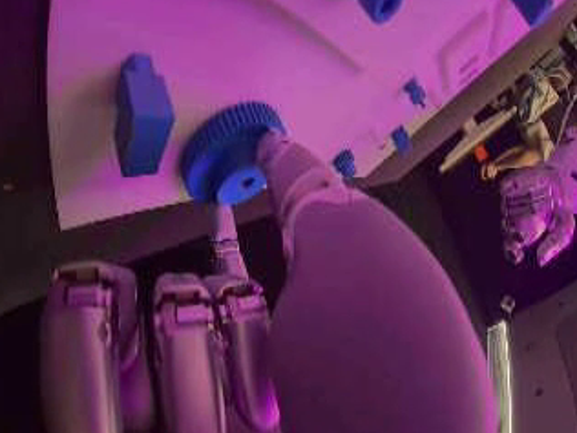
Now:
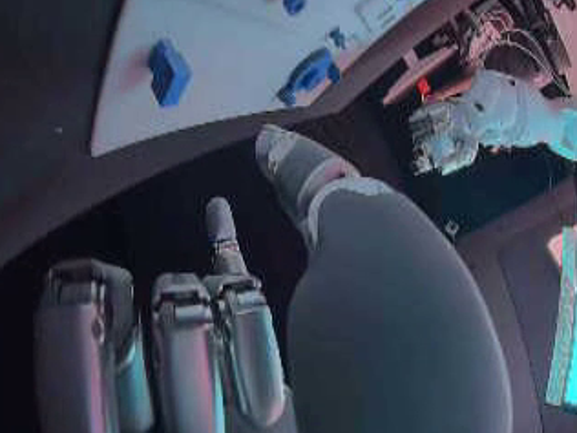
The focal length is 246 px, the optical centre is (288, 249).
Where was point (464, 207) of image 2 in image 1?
[521, 282]
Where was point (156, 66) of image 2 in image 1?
[122, 101]
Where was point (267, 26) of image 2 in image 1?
[326, 54]
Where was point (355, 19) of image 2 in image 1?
[434, 70]
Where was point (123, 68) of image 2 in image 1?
[73, 106]
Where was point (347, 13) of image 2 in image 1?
[428, 61]
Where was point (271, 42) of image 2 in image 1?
[331, 85]
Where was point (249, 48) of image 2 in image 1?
[298, 89]
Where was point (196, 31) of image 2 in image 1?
[198, 45]
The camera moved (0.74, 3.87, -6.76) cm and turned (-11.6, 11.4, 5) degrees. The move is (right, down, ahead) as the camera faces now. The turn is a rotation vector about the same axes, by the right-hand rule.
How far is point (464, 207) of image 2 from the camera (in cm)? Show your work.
Same point in image 1: (521, 282)
Lens distortion: too large to triangulate
Depth by eye ≈ 266.3 cm
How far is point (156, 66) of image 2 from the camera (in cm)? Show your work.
Same point in image 1: (122, 101)
Lens distortion: too large to triangulate
Depth by eye ≈ 10.6 cm
